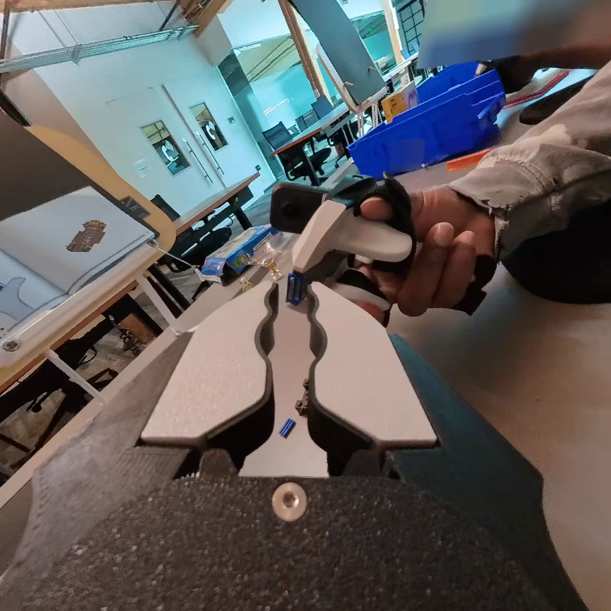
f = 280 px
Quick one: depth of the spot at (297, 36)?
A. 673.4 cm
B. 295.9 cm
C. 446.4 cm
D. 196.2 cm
C.
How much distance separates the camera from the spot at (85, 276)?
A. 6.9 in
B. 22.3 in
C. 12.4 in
C.
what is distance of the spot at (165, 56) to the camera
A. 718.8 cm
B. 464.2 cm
B.
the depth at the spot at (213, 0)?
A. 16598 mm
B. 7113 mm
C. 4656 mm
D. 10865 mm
C.
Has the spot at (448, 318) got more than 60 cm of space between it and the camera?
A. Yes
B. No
B.
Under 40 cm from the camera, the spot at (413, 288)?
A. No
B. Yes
B.
